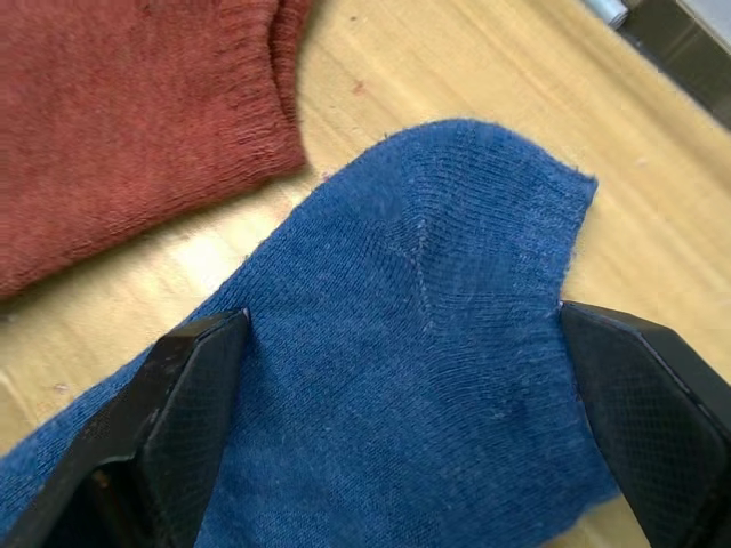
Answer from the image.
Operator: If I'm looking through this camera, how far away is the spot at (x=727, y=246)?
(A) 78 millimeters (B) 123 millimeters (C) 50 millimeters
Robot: B
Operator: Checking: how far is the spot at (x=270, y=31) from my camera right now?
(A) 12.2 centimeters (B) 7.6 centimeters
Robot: A
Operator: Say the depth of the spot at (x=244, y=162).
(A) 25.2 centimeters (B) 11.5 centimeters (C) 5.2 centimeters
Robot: B
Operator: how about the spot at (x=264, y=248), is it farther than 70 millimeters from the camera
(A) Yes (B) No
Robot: A
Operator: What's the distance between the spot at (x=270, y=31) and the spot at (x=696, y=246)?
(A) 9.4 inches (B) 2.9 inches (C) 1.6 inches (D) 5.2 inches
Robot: D
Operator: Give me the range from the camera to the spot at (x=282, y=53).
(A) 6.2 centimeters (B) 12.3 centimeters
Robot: B
